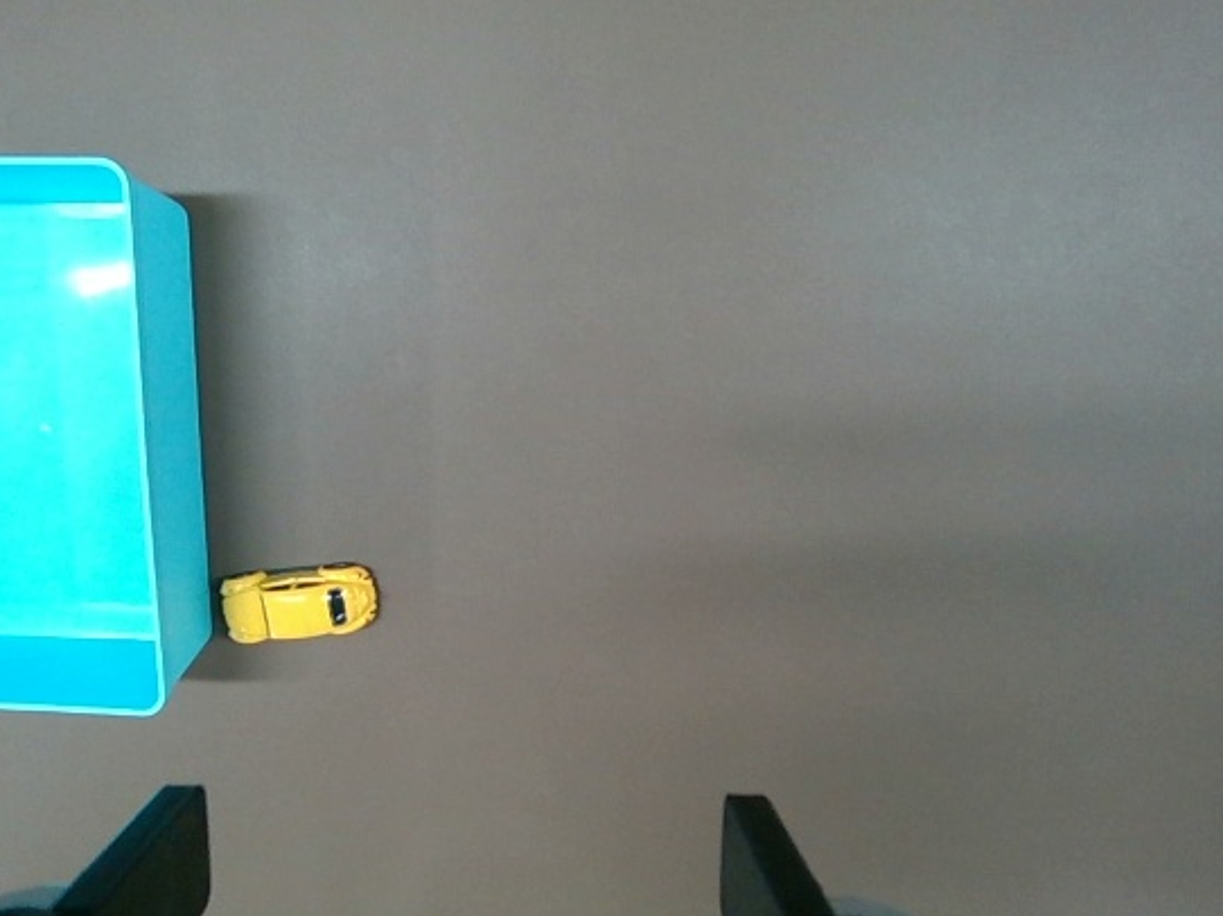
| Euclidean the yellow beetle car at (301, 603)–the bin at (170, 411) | 0.149 meters. |
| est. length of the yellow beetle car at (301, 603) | 0.109 meters. |
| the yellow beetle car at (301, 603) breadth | 0.047 meters. |
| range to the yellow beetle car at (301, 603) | 0.585 meters. |
